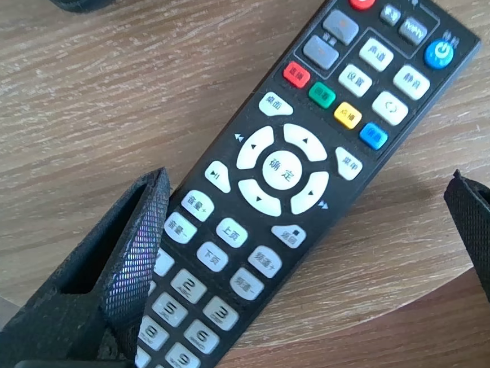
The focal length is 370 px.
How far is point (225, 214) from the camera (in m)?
0.118
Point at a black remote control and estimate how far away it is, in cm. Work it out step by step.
Location: (356, 80)
Edge pixels: (216, 138), (328, 229)
Apparent size = sqrt((328 - 216)**2 + (229 - 138)**2) = 144 px
Physical size ~ 4.6 cm
Depth = focal length * physical size / apparent size = 370 * 4.6 / 144 = 11.8 cm
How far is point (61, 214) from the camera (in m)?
0.158
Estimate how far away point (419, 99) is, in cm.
11.4
